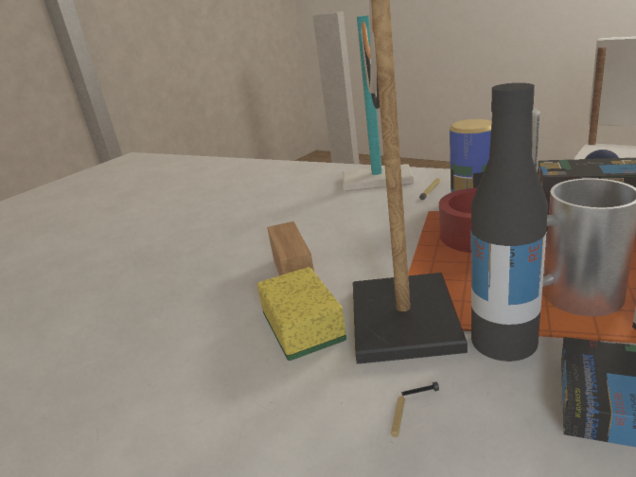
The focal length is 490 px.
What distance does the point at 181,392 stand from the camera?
46.0cm

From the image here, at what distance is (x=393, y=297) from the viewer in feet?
1.703

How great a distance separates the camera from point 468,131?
0.677 m

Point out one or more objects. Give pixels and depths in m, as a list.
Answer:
- bottle [508, 234]: 0.372 m
- mug [590, 245]: 0.431 m
- sponge [301, 312]: 0.473 m

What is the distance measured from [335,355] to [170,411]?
0.152 meters

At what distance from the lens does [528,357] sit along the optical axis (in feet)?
1.405

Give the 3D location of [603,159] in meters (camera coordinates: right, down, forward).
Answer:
(0.373, -0.103, 0.618)

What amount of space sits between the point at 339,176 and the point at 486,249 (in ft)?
1.899

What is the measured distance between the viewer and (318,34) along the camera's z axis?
2643mm

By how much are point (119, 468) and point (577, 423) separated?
13.55 inches

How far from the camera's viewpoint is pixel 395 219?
450 mm

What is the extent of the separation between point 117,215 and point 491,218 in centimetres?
72.7

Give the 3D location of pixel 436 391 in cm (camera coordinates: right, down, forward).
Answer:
(10.1, 12.9, 41.0)

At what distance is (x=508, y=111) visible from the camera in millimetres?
346

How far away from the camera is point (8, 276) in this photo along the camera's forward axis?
738 millimetres
